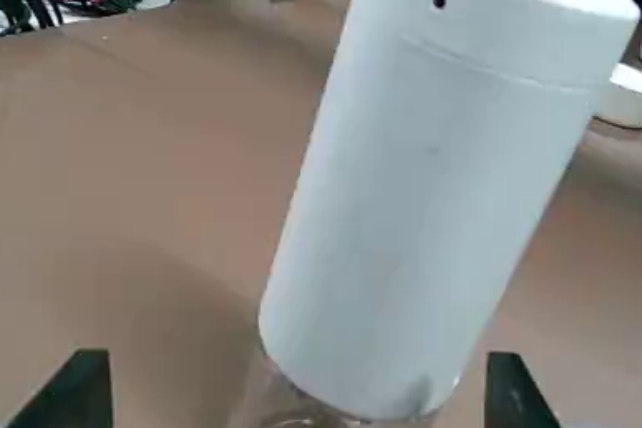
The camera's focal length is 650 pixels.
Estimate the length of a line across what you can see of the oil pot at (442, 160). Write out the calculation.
Actual size: about 5.5 cm
Edges: (290, 210), (504, 292)
Apparent size = sqrt((504 - 290)^2 + (292 - 210)^2) = 229 px
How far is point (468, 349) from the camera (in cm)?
16.1
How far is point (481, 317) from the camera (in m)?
0.156
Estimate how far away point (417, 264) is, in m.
0.141
